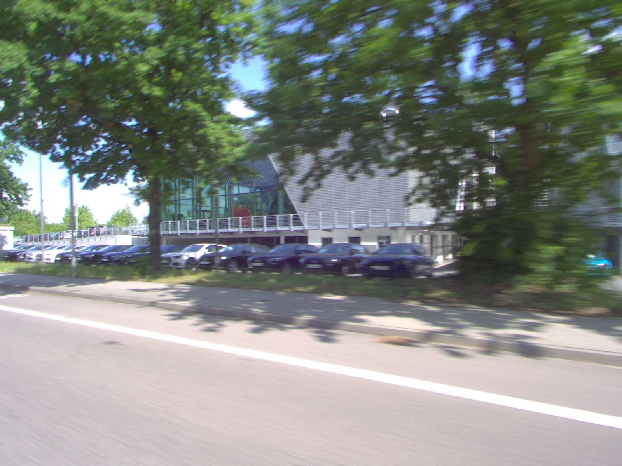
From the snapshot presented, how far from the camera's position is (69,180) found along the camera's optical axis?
16925 millimetres

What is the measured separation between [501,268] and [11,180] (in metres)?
31.4

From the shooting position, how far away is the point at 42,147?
13334mm

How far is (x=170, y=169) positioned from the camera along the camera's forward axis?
13.9m

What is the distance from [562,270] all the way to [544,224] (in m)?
1.35

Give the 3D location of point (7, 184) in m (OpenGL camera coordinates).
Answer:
(-20.59, 3.17, -25.31)

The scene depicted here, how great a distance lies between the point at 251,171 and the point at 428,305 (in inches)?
334

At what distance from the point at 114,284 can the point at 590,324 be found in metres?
12.8

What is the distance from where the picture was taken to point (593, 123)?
5093 millimetres

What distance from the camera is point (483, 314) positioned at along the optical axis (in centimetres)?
721

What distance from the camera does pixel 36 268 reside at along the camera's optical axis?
724 inches

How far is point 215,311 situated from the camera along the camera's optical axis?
8.35 metres

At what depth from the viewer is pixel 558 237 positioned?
27.4 feet

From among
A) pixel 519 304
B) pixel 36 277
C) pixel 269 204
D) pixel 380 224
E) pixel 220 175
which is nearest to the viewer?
pixel 519 304

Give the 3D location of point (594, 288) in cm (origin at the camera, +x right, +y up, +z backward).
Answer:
(574, -109, -792)

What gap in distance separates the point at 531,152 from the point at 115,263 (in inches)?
695

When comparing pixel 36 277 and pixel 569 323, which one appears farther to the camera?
pixel 36 277

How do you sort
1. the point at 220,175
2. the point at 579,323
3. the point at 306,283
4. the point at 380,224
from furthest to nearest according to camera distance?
the point at 380,224, the point at 220,175, the point at 306,283, the point at 579,323

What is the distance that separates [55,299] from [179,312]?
4.58 metres

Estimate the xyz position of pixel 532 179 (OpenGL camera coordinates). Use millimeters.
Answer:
(5191, 1214, -9183)

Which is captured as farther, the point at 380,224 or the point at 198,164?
the point at 380,224

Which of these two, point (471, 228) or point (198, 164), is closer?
point (471, 228)

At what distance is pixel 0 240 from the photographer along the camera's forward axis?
100 ft
